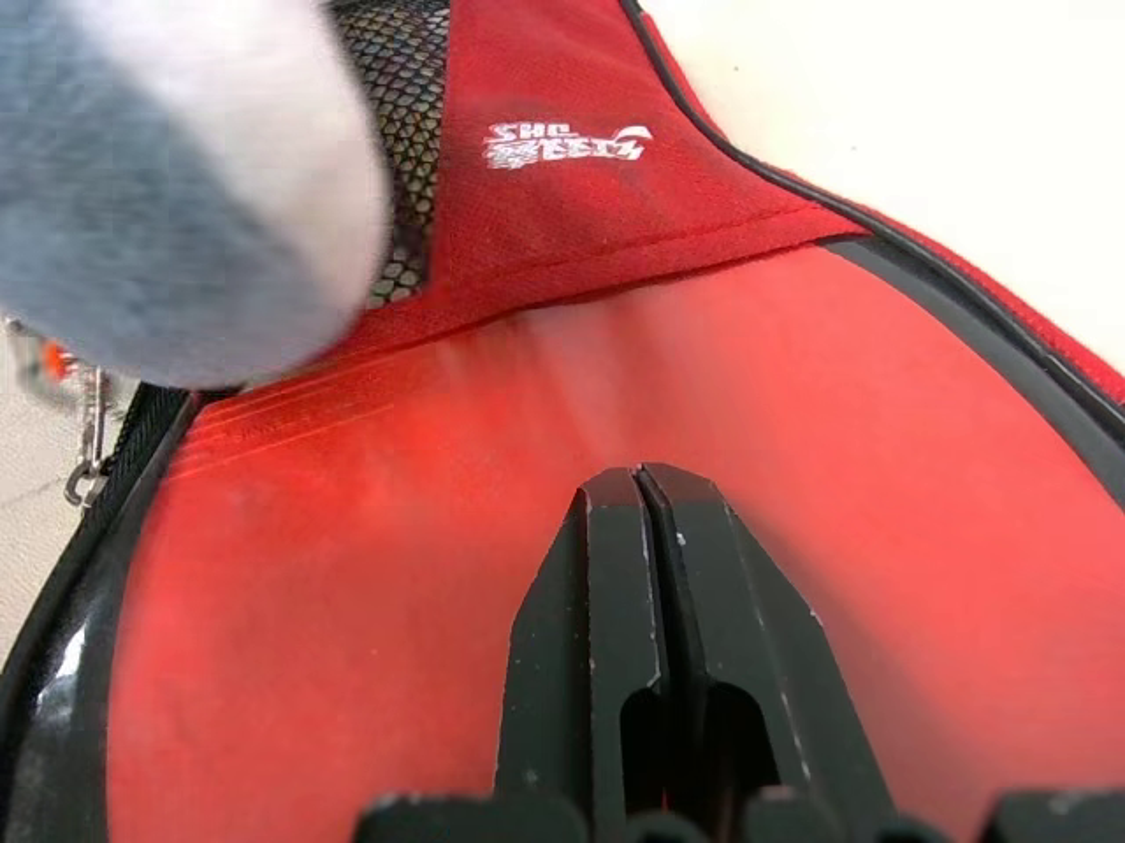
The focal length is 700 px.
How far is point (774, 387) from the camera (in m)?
0.111
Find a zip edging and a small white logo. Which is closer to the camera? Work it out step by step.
Zip edging: at (985, 325), depth: about 11.5 cm
Small white logo: at (565, 144), depth: about 13.6 cm
Comparison: 11.5 < 13.6
Closer: zip edging
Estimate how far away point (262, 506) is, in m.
0.104
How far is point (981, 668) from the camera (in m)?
0.086
